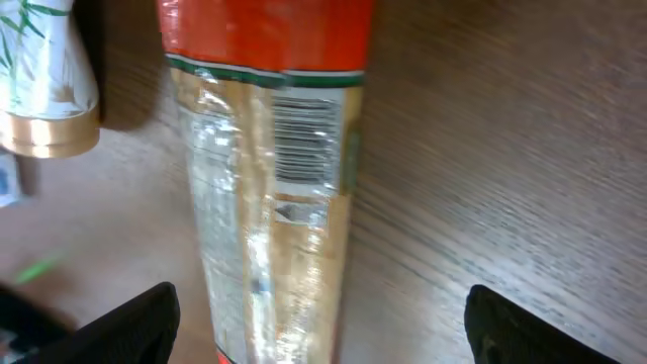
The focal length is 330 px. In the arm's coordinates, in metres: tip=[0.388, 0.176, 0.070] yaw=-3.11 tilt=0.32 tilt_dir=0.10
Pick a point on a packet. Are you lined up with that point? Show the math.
Packet: at (273, 202)
Going straight down, the gripper lands at: (371, 186)
Gap right in the image ≈ -0.036 m
Gap up in the image ≈ 0.002 m
Image right, in the arm's axes = (cos(yaw), sin(yaw)) = (cos(-3.11), sin(-3.11)) = (-1.000, -0.032)
Image up, in the arm's axes = (-sin(yaw), cos(yaw)) = (0.032, -1.000)
Move = gap right * image right + gap up * image up = -0.036 * (-1.000, -0.032) + 0.002 * (0.032, -1.000) = (0.036, -0.001) m
Goal = tip + move = (0.388, 0.176) + (0.036, -0.001) = (0.424, 0.175) m
Length of the move = sqrt(0.036^2 + (-0.001)^2) = 0.036 m
Lined up (within 0.02 m)? 0.036 >= 0.02, so no
